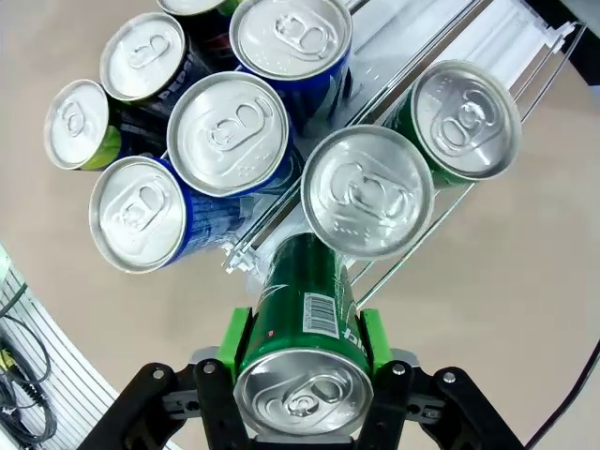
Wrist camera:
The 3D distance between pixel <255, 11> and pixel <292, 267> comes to 119 mm.
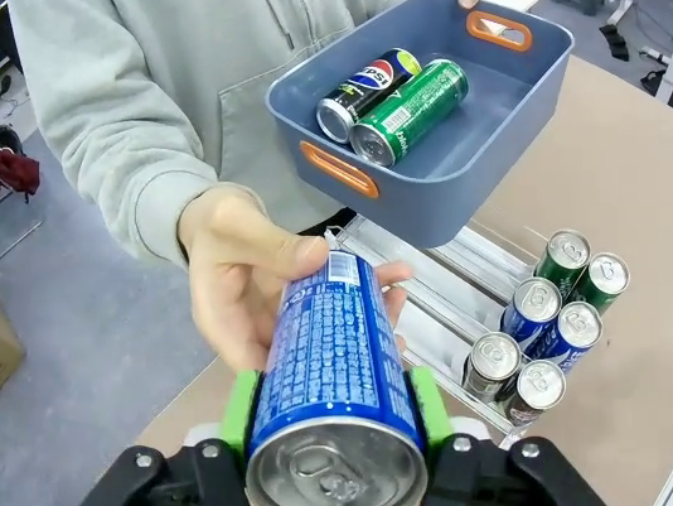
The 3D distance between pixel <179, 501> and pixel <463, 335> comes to 521 mm.
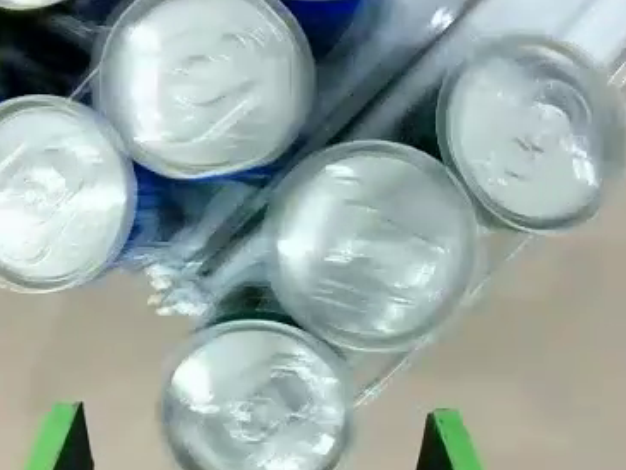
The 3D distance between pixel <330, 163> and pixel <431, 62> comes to 156 mm.
